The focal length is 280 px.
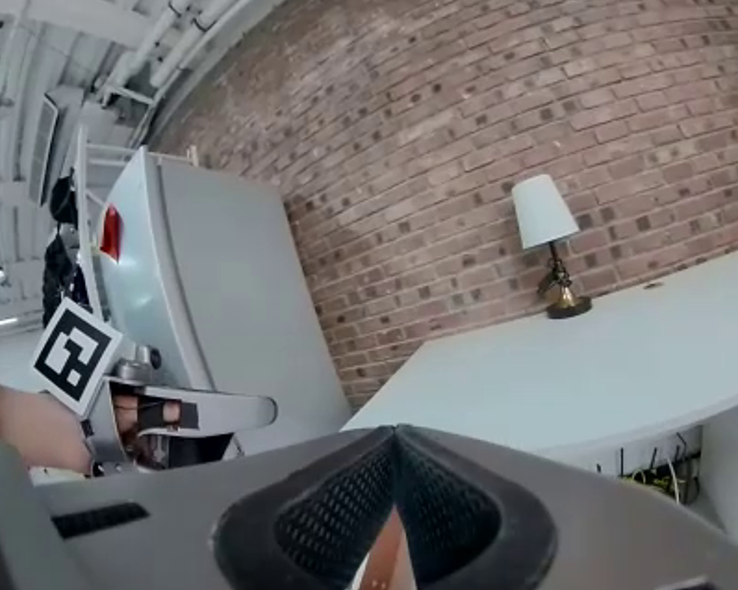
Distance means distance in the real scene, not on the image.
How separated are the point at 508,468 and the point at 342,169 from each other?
3.671 feet

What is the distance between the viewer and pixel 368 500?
0.082 meters

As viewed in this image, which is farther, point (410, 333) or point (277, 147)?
point (277, 147)

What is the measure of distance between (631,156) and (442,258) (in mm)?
704

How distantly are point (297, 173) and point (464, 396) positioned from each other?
107.5 centimetres

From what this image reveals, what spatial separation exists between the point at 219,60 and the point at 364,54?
1082mm

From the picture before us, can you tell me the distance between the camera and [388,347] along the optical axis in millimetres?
1064

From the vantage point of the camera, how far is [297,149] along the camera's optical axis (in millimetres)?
1114

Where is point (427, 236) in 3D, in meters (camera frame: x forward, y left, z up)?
(0.928, -0.199, 0.201)

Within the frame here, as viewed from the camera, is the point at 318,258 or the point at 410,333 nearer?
the point at 410,333

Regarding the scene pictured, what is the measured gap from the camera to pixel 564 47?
1.967 ft

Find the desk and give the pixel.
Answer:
[670, 346]

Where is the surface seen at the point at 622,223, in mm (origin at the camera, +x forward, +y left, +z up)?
(639, -761, 214)

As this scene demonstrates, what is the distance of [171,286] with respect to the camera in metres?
0.627

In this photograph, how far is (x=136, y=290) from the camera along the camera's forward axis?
0.678 meters

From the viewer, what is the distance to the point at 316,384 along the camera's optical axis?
997 mm

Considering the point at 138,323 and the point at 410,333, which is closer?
the point at 138,323

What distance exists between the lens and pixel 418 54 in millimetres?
822
